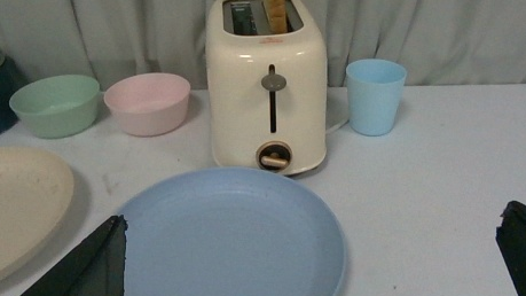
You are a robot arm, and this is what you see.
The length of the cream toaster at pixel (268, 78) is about 18 cm.
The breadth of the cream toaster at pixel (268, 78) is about 12 cm.
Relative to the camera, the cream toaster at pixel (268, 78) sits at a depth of 45 cm.
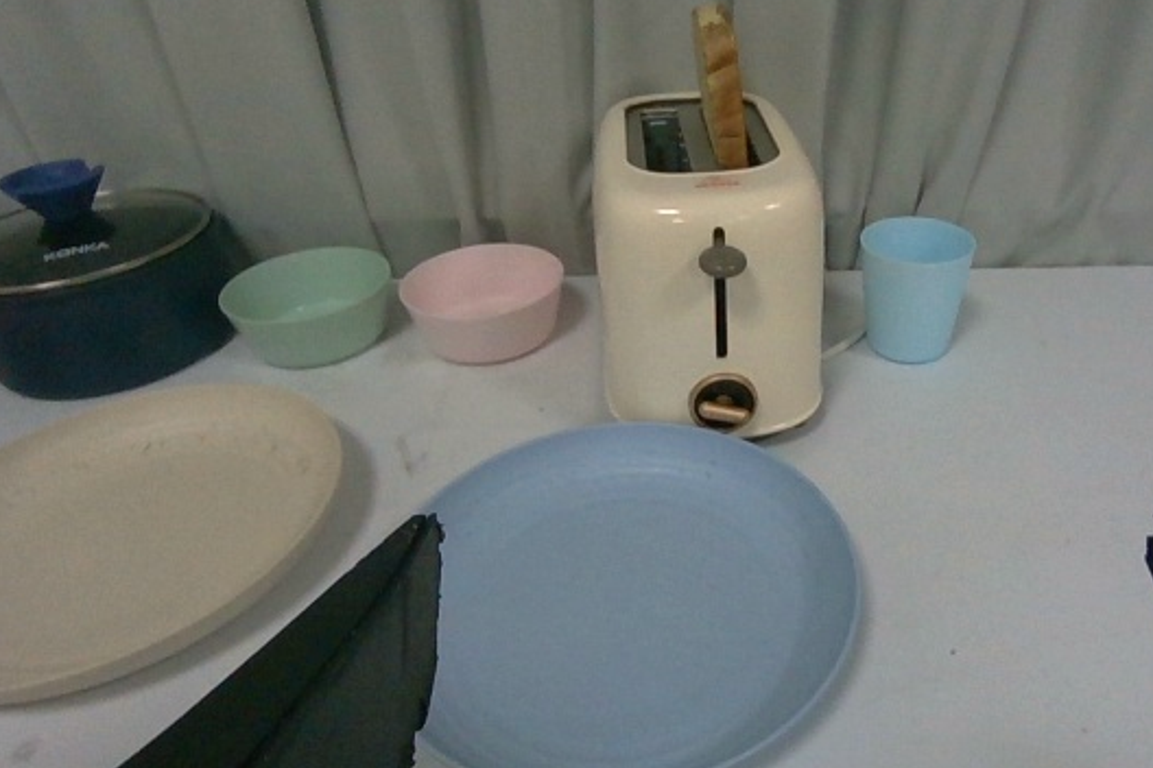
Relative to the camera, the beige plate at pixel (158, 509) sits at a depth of 49 cm.
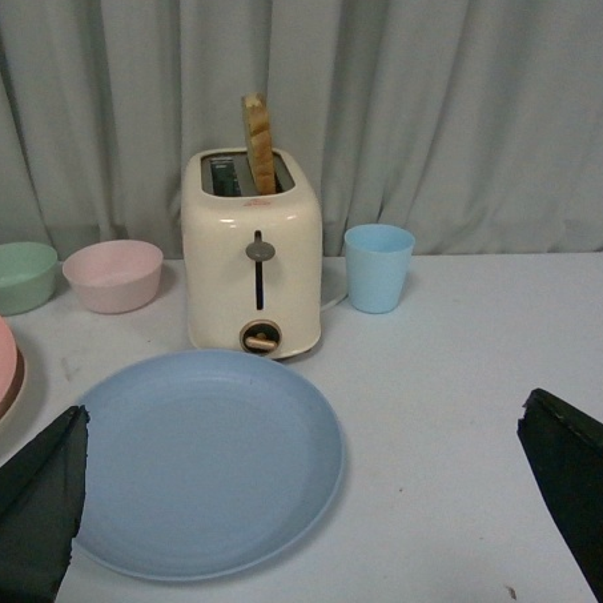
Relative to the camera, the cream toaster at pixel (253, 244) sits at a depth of 45 cm.
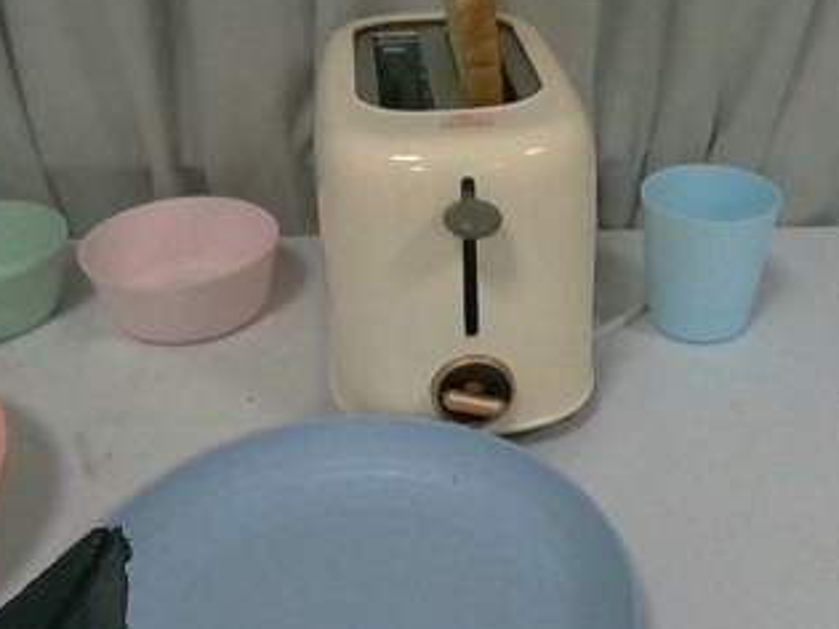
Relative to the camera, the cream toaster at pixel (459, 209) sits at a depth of 44 cm.
